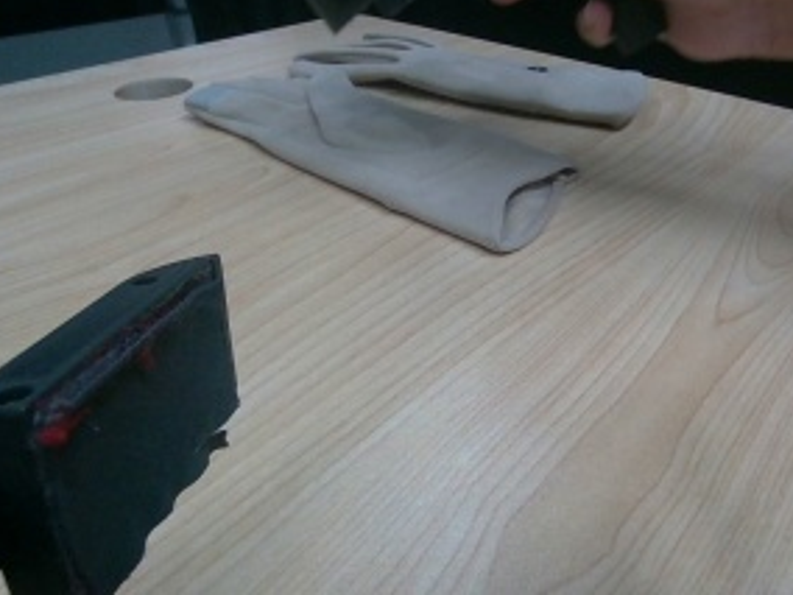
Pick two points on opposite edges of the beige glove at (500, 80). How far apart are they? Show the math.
Real size ≈ 23.1 cm
Opposite edges: (313, 52), (644, 102)
Size in pixels = √((644 − 313)² + (102 − 52)²) = 335 px
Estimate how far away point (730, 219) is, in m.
0.268
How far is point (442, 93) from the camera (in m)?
0.389
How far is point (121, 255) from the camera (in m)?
0.239
